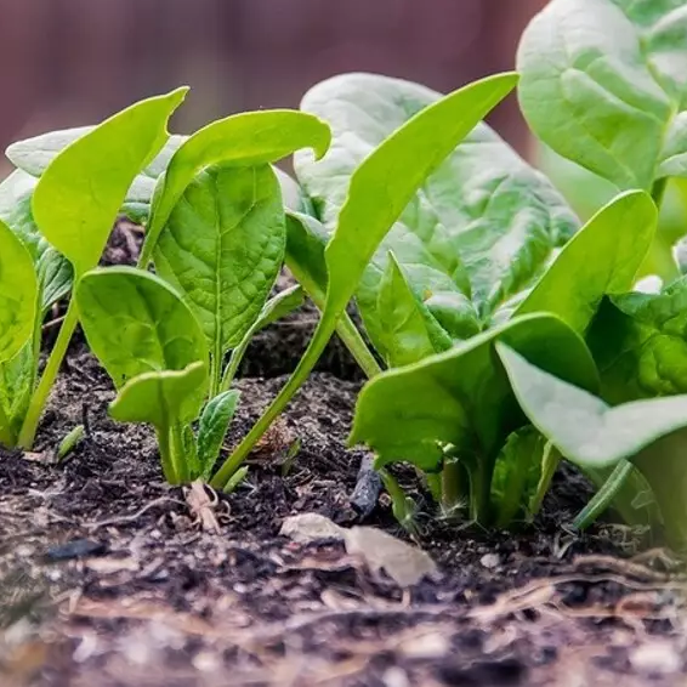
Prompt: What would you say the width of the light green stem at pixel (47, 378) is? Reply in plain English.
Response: Somewhere near 0.3 centimetres.

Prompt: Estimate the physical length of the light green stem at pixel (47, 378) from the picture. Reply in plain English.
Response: 3.8 centimetres, roughly.

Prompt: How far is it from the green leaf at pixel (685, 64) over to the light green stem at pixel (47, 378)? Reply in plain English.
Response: About 16.2 centimetres, straight-line.

